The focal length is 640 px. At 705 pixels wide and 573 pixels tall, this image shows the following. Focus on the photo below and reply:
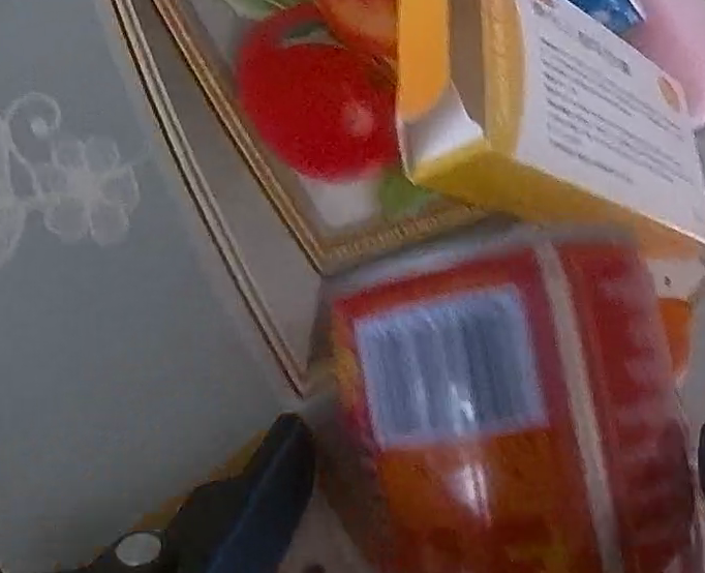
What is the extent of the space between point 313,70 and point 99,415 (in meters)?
0.096

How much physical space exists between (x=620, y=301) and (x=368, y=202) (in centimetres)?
7.4

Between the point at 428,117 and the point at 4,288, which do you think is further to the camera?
the point at 428,117

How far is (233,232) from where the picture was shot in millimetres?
133

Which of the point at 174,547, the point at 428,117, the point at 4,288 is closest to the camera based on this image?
the point at 174,547

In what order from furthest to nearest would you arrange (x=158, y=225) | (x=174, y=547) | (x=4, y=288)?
(x=158, y=225) → (x=4, y=288) → (x=174, y=547)

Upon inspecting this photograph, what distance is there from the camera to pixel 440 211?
6.63 inches

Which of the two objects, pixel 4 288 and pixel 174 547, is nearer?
pixel 174 547

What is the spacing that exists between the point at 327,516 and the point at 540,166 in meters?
0.097

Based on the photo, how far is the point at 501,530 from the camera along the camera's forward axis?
93 mm

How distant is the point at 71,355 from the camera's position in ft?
0.356

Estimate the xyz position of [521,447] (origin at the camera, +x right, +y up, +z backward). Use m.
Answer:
(0.025, -0.025, -0.092)

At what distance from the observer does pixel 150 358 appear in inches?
4.60

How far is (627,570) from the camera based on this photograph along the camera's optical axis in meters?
0.088

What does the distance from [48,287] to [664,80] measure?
21.1cm

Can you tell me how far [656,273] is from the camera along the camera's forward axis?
227 millimetres

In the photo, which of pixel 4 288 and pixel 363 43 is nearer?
pixel 4 288

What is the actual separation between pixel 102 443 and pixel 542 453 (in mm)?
76

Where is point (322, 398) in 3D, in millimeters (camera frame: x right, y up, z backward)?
(-7, -24, -136)

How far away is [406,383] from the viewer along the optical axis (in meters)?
0.102

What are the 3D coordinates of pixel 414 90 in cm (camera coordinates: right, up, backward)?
(1.3, 4.4, -13.9)

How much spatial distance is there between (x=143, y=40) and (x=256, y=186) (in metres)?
0.042

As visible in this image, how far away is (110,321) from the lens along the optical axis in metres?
0.114
